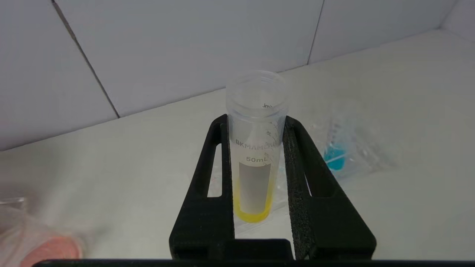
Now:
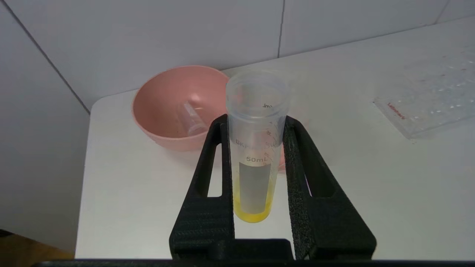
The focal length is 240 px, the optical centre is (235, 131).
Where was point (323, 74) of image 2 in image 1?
[159, 142]
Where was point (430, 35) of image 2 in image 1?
[295, 85]
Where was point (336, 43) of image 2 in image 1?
[191, 98]
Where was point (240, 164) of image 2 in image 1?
moved
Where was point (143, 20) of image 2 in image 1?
out of view
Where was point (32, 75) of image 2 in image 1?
out of view
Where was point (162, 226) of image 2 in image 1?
out of view
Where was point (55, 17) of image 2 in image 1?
out of view
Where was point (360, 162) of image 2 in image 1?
out of view
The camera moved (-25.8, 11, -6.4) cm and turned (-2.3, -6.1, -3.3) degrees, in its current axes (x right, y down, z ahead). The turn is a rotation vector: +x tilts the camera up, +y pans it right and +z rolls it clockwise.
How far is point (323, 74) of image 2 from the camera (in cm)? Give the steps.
Match in image 1: (159, 142)
Lens distortion: small
With the camera's turn undone = (159, 142) rotated by (2.3, 6.1, 3.3) degrees = (186, 129)
Shift in x = 186 - 323 = -137 px
Pixels from centre = 186 - 235 = -49 px
Depth = (focal length × move right - pixels from centre × move ahead) / shift = (240 × (-25.8) - (-49) × (-6.4)) / (-137) = (-6192 - 313.6) / (-137) = -6505.6 / (-137) = 47.5 cm
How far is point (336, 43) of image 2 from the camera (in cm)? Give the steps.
Match in image 1: (191, 98)
Lens distortion: small
With the camera's turn undone = (191, 98) rotated by (2.3, 6.1, 3.3) degrees = (219, 87)
Shift in x = 219 - 336 = -117 px
Pixels from centre = 219 - 235 = -16 px
Depth = (focal length × move right - pixels from centre × move ahead) / shift = (240 × (-25.8) - (-16) × (-6.4)) / (-117) = (-6192 - 102.4) / (-117) = -6294.4 / (-117) = 53.8 cm
